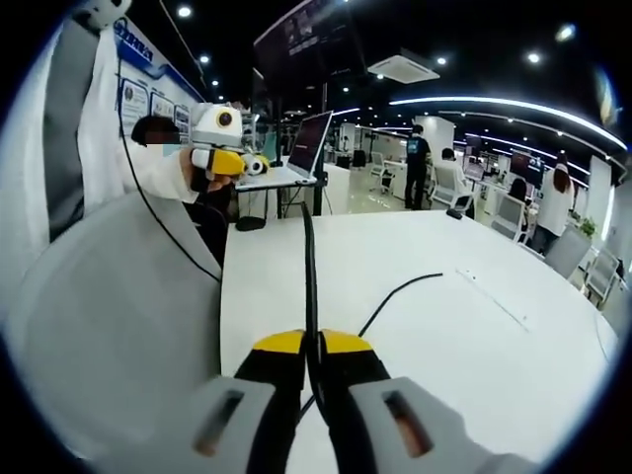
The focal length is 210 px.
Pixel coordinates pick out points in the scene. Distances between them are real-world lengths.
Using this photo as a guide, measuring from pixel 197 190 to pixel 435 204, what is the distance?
2.995 m

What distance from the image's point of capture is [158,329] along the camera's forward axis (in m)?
0.200

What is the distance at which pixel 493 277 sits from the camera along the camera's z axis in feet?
1.392

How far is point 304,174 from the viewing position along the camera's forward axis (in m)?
0.698

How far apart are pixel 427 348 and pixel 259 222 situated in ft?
1.915

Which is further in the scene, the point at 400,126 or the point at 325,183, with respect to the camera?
the point at 400,126

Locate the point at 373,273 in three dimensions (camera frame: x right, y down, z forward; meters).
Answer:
(0.133, 0.081, 0.462)

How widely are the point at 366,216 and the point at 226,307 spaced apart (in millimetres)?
628

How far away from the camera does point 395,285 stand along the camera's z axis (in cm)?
41.6

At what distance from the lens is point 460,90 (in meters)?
2.407

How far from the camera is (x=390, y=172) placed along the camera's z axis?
415.3cm

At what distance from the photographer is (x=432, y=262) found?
50.8 cm

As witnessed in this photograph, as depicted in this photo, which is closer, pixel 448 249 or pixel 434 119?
pixel 448 249

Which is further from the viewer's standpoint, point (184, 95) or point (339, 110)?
point (339, 110)

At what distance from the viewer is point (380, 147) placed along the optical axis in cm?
497.6

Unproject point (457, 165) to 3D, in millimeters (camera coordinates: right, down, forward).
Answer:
(1759, -901, 2031)

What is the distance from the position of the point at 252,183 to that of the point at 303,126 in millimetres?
383
